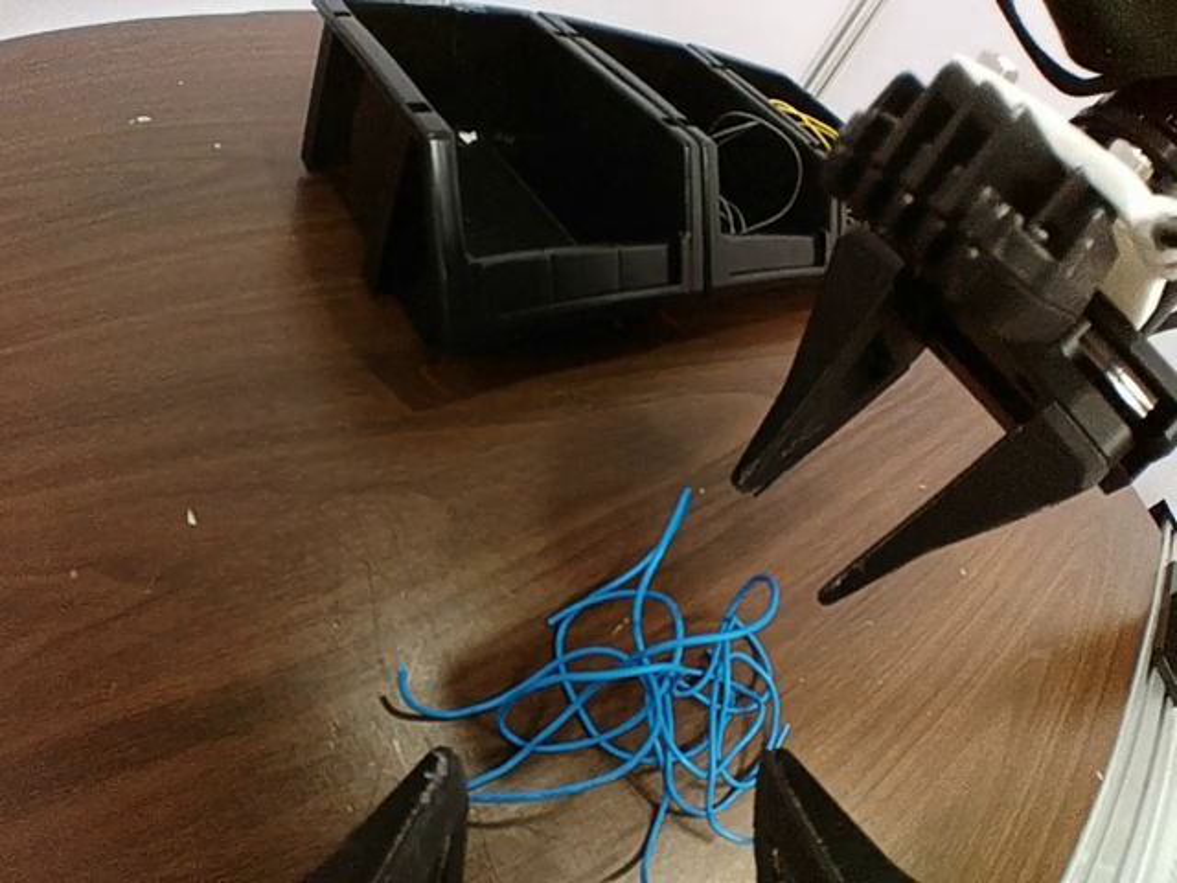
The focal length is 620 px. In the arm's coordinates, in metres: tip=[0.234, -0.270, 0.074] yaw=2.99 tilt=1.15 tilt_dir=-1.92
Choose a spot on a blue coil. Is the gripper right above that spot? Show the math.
Blue coil: at (732, 652)
Where the gripper would land: (510, 814)
Gap right in the image ≈ 0.061 m
Gap up in the image ≈ 0.050 m
Image right, in the arm's axes = (cos(yaw), sin(yaw)) = (cos(2.99), sin(2.99)) = (-0.989, 0.151)
Image up, in the arm's axes = (-sin(yaw), cos(yaw)) = (-0.151, -0.989)
Move = gap right × image right + gap up × image up = 0.061 × (-0.989, 0.151) + 0.050 × (-0.151, -0.989) = (-0.068, -0.040) m
Target = tip + move = (0.234, -0.270) + (-0.068, -0.040) = (0.166, -0.310) m
Distance to move = √((-0.068)² + (-0.040)²) = 0.079 m
Lined up (within 0.02 m)? 0.079 ≥ 0.02, so no
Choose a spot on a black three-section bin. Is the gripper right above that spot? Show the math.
Black three-section bin: at (537, 170)
Where the gripper would land: (510, 814)
Gap right in the image ≈ -0.024 m (as if seen from straight overhead; perspective puts the point's pixel right of the landing spot)
Gap up in the image ≈ 0.281 m
Image right, in the arm's axes = (cos(yaw), sin(yaw)) = (cos(2.99), sin(2.99)) = (-0.989, 0.151)
Image up, in the arm's axes = (-sin(yaw), cos(yaw)) = (-0.151, -0.989)
Move = gap right × image right + gap up × image up = -0.024 × (-0.989, 0.151) + 0.281 × (-0.151, -0.989) = (-0.019, -0.282) m
Target = tip + move = (0.234, -0.270) + (-0.019, -0.282) = (0.215, -0.552) m
Distance to move = √((-0.019)² + (-0.282)²) = 0.283 m
Lined up (within 0.02 m)? 0.283 ≥ 0.02, so no
